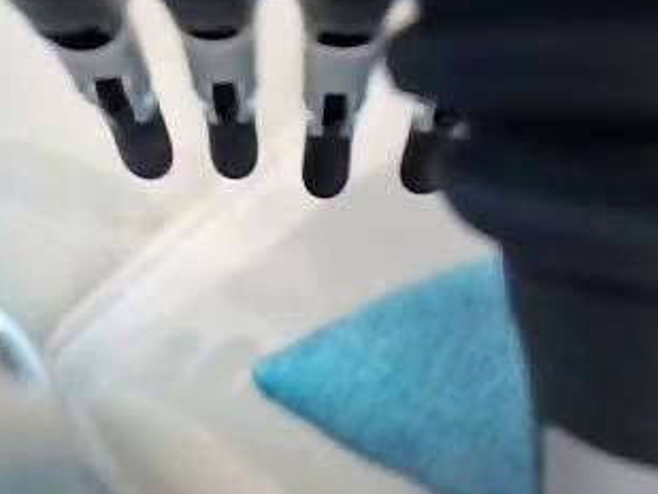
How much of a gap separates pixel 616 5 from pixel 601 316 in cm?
2.7

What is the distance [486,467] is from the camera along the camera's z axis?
196 millimetres

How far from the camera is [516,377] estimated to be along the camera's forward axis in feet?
0.634

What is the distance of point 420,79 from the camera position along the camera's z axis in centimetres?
6.3

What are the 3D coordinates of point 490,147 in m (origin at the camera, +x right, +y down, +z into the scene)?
(0.014, -0.009, 0.060)

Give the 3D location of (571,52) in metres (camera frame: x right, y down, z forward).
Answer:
(0.018, -0.014, 0.050)

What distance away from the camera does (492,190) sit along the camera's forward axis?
0.200 feet

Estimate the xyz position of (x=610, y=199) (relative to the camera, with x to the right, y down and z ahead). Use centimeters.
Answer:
(2.3, -0.4, 5.4)

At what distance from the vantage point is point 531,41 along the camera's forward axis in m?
0.052

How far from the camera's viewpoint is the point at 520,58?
53 millimetres

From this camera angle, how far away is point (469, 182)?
6.3 centimetres

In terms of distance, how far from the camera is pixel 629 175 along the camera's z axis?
0.053 meters

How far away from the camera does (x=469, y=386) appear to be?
0.643 ft
